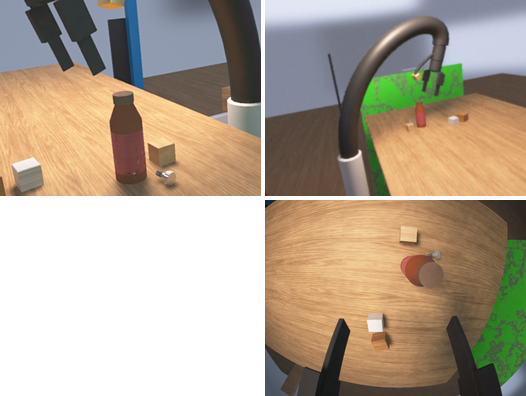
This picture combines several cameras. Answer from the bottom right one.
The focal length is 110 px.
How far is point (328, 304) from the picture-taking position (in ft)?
0.857

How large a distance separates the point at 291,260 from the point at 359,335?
307 mm

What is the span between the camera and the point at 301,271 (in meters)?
0.224

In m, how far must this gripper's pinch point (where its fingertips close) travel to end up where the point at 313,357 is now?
0.497

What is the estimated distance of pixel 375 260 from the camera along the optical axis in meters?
0.231

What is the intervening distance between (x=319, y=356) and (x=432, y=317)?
1.505ft

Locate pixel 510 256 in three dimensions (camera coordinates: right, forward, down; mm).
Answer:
(559, 308, -200)

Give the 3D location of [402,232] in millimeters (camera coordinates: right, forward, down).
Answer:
(13, 184, -123)

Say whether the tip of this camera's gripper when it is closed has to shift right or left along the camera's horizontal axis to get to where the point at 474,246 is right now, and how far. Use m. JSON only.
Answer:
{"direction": "right", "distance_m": 0.209}

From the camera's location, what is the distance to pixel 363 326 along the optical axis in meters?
0.289

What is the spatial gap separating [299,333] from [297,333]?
1.0 centimetres

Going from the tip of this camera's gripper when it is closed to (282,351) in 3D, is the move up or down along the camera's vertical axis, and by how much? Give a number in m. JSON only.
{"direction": "down", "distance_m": 0.289}

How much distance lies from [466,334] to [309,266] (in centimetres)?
52.9

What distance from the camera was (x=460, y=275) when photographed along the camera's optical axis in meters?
0.249

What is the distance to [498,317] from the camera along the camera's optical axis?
383 millimetres

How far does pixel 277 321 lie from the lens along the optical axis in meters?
0.278

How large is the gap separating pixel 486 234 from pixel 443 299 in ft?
0.792

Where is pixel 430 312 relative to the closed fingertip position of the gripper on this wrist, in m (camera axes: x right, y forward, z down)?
(0.090, 0.187, 0.014)

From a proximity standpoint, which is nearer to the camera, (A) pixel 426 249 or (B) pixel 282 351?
(A) pixel 426 249

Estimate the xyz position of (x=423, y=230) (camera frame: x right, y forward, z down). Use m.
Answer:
(0.062, 0.211, -0.149)

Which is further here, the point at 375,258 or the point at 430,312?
the point at 430,312

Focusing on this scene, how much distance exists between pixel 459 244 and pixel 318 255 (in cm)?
35.0

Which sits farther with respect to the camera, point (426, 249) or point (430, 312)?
point (430, 312)

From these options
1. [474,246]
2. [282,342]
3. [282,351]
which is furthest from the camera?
[282,351]

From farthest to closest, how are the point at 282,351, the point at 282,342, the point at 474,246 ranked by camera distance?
the point at 282,351, the point at 282,342, the point at 474,246

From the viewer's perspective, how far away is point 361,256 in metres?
0.226

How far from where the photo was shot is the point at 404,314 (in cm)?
28.0
